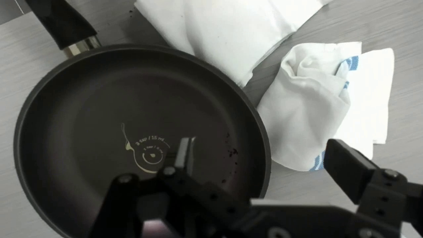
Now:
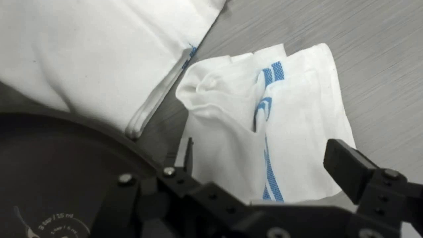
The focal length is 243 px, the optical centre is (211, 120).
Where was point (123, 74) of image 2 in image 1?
[243, 41]
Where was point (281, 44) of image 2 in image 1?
[360, 43]
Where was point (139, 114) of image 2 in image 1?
[248, 74]
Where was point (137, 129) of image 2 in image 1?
[244, 85]
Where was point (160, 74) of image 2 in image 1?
[268, 46]
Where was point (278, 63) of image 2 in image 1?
[357, 57]
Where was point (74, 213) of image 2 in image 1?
[165, 138]
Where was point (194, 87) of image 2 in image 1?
[292, 62]
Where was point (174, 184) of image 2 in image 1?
on the gripper
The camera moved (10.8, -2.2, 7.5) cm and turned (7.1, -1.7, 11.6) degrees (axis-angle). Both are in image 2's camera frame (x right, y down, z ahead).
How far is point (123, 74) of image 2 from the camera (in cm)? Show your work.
Same point in image 1: (243, 41)
Lens distortion: small
With the camera's turn undone = (243, 41) rotated by (-7.1, 1.7, -11.6) degrees = (236, 67)
Parallax in x = 236 − 123 = 113 px
Pixels from centre = 236 − 211 = 25 px
Depth = (focal length × move right − pixels from centre × move ahead) ÷ parallax = (243 × 10.8 − 25 × 7.5) ÷ 113 = (2624.4 − 187.5) ÷ 113 = 2436.9 ÷ 113 = 21.6 cm
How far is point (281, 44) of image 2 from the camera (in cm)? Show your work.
Same point in image 1: (360, 43)
Lens distortion: small
With the camera's turn undone = (360, 43) rotated by (-7.1, 1.7, -11.6) degrees = (349, 46)
Parallax in x = 349 − 281 = 68 px
Pixels from centre = 349 − 211 = 138 px
Depth = (focal length × move right − pixels from centre × move ahead) ÷ parallax = (243 × 10.8 − 138 × 7.5) ÷ 68 = (2624.4 − 1035) ÷ 68 = 1589.4 ÷ 68 = 23.4 cm
